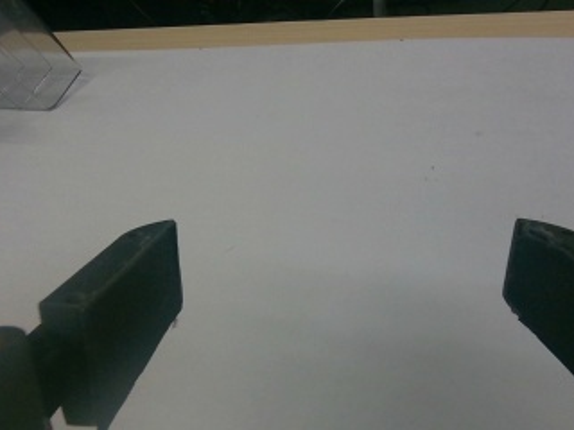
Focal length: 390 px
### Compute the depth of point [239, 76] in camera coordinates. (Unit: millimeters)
344 mm.

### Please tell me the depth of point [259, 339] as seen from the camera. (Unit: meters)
0.18 m.

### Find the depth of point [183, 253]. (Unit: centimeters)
23 cm.

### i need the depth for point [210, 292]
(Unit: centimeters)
20 cm.

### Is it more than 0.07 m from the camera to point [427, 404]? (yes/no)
Yes.

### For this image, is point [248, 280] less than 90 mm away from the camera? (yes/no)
No.

